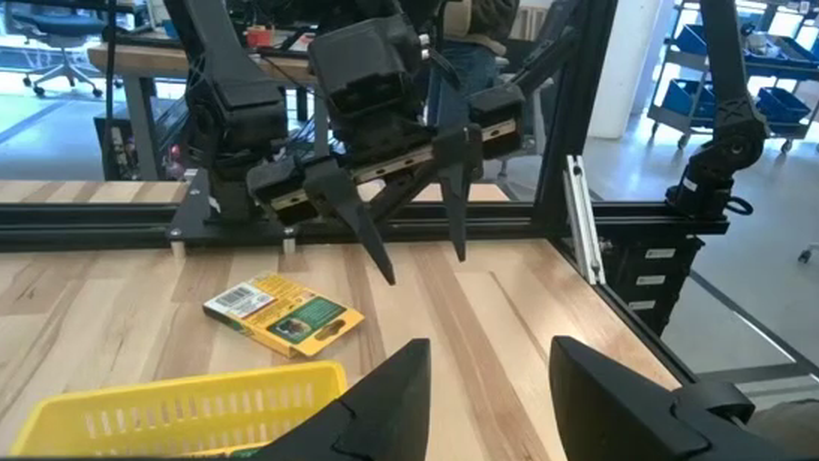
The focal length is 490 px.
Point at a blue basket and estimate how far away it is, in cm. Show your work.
Pixel: (783, 110)
Endpoints: (761, 88), (795, 122)
Size in the image = sqrt((795 - 761)**2 + (122 - 88)**2) = 48 px
Actual size ~ 45.4 cm
Distance = focal length * actual size / size in the image = 490 * 45.4 / 48 = 463.5 cm
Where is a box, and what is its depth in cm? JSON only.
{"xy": [267, 307], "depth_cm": 41.0}
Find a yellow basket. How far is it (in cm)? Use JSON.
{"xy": [195, 413], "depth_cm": 27.1}
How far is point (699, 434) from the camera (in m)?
0.06
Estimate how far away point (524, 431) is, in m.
0.34
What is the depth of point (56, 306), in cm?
40.0
